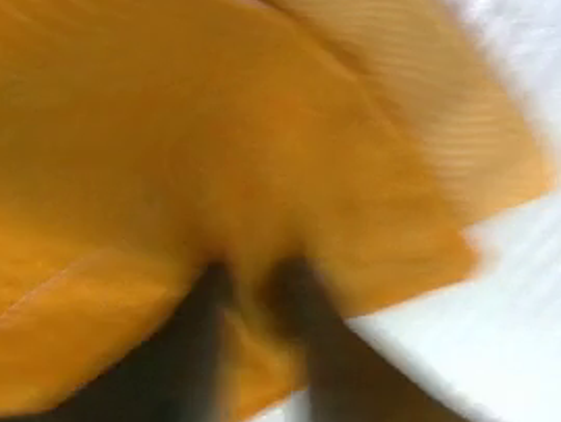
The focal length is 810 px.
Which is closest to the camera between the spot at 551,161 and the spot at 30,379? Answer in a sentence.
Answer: Of the spot at 551,161 and the spot at 30,379, the one in front from the camera's view is the spot at 551,161.
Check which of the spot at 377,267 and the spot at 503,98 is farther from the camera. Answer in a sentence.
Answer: Of the spot at 377,267 and the spot at 503,98, the more remote from the camera is the spot at 377,267.
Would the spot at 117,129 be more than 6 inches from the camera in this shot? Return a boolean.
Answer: false
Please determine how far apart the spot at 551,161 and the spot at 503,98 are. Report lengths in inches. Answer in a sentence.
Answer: Going straight from the spot at 551,161 to the spot at 503,98 covers 0.6 inches.
